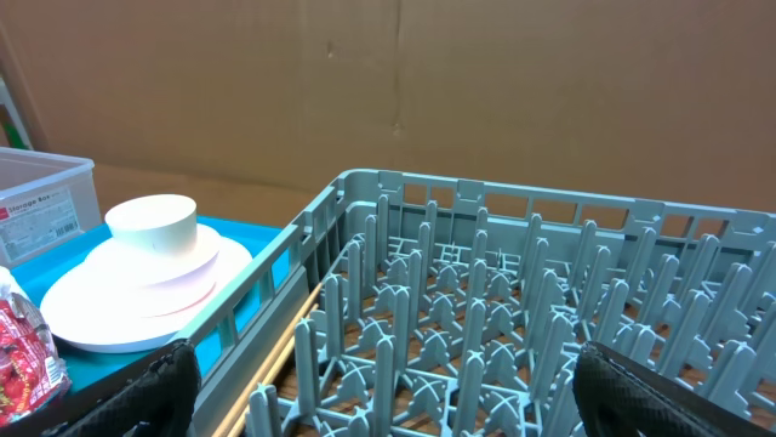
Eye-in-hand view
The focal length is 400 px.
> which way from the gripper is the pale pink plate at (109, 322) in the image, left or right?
Left
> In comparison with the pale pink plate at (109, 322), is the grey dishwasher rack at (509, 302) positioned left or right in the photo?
Right
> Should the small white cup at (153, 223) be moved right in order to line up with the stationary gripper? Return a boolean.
True
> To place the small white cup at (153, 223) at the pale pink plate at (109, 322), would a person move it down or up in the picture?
Down
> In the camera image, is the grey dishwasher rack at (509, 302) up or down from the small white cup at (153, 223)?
Down
